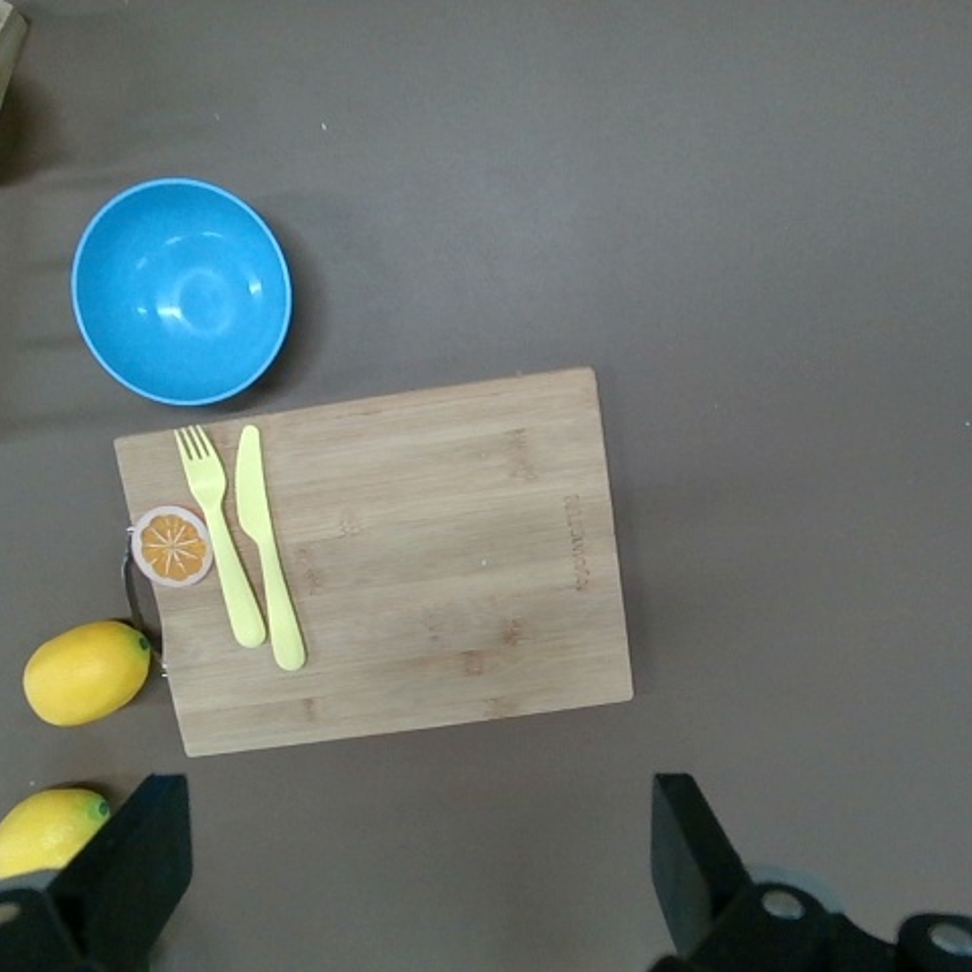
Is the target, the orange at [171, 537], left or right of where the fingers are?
left
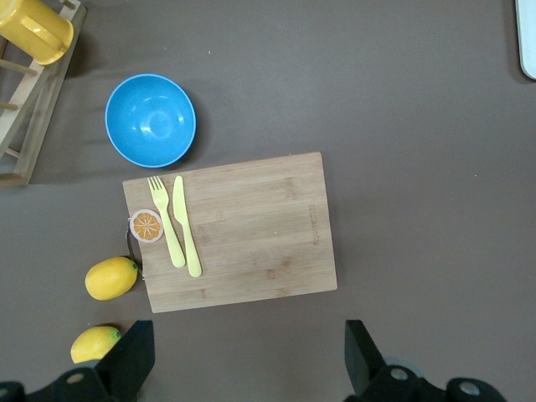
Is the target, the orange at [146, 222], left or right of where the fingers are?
left
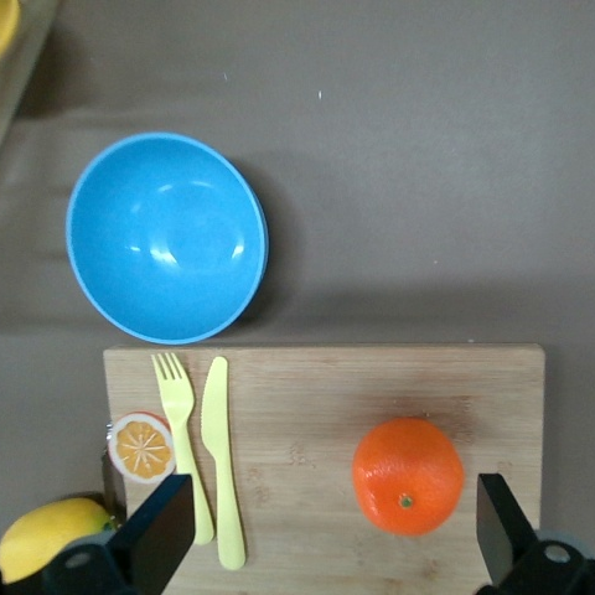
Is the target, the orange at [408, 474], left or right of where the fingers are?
right
